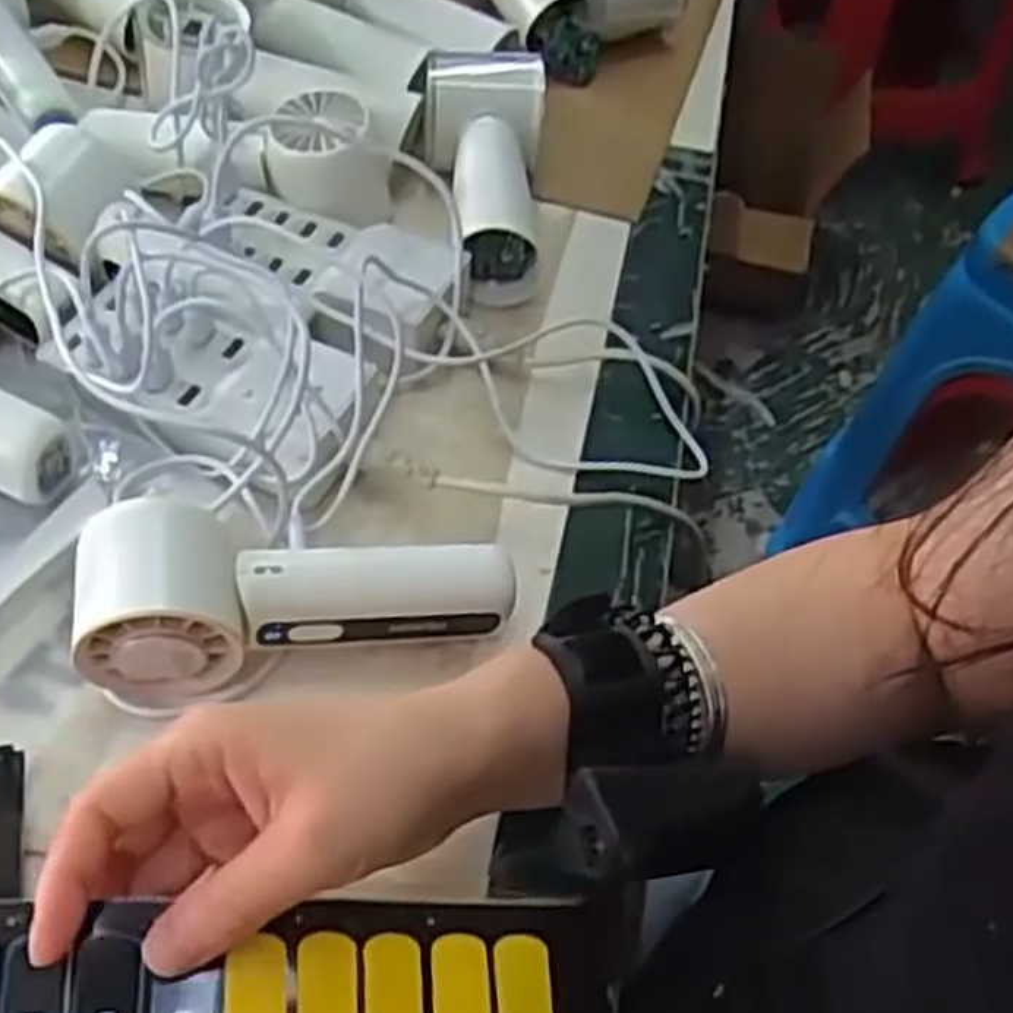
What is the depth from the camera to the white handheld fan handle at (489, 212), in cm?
58.0
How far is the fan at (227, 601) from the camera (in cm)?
42.3
